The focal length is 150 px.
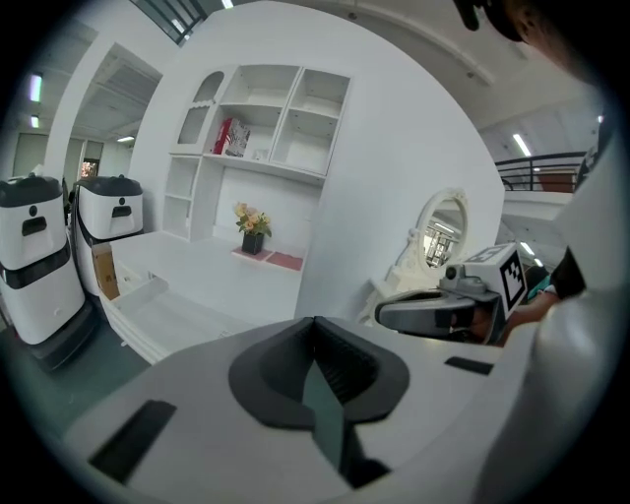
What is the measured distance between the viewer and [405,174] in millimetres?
864

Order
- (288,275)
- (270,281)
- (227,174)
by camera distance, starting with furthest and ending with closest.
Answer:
(227,174) > (288,275) > (270,281)

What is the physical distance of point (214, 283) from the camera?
19.37 inches

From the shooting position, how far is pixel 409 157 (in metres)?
0.830

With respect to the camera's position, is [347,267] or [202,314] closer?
[202,314]

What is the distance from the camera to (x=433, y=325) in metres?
0.110

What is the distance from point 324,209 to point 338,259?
34.9 cm

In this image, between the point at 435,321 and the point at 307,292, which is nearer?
the point at 435,321

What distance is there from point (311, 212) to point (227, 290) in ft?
2.187

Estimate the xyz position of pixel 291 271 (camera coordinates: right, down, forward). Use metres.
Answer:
(-0.121, 0.117, 0.791)

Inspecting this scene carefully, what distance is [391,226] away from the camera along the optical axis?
95.8 cm

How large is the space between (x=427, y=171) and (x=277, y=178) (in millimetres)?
1068

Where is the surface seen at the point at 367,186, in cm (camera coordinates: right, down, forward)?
(34.5, -40.9, 89.0)

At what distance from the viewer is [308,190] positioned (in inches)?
35.64

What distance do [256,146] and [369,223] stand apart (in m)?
0.919

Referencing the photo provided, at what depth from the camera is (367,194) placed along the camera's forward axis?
903 mm

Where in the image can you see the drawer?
[162,306]

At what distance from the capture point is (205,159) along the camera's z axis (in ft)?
2.144
